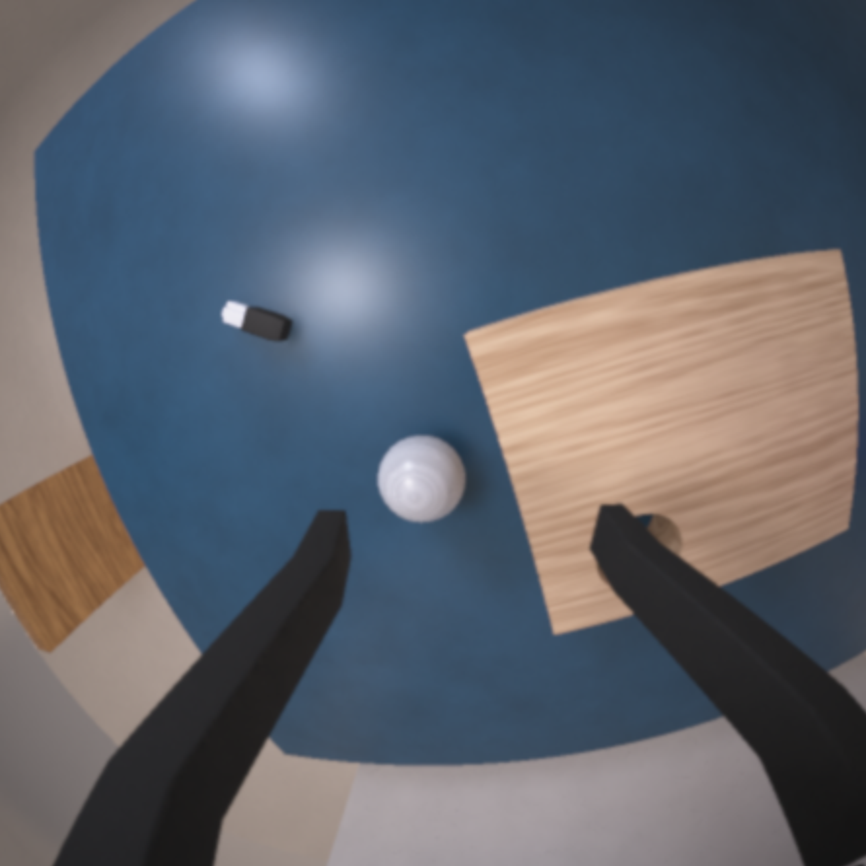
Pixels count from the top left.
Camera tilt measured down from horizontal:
72 degrees
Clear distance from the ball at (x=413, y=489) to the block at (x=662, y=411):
2 centimeters
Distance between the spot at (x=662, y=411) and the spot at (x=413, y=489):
11 centimeters
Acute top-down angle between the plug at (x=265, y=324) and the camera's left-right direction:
21 degrees
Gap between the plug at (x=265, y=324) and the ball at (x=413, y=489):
8 centimeters
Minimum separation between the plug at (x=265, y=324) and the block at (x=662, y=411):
9 centimeters
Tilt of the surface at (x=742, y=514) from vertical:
90 degrees
